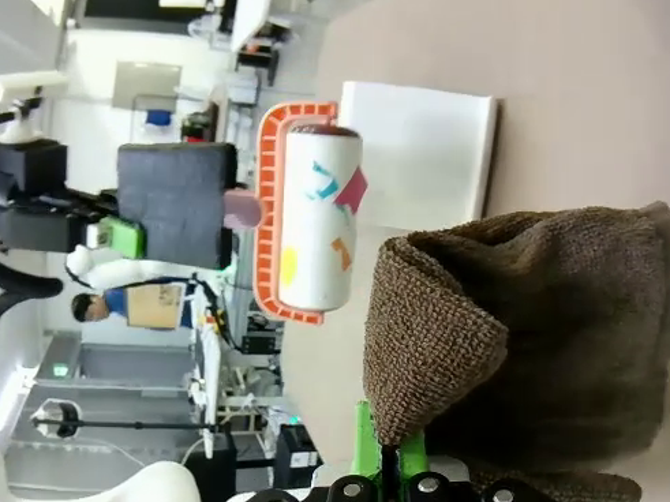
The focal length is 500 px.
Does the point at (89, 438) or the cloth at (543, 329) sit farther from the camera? The point at (89, 438), by depth.
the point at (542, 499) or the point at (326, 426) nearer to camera That's the point at (542, 499).
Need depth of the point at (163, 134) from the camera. I'd say 5.27 m.
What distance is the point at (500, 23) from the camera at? That's 0.33 m.
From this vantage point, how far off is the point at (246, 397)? It's roughly 2.19 m from the lens.
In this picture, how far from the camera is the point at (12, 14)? Looks like 3.25 m.
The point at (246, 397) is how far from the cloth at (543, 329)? The distance is about 2.19 m.
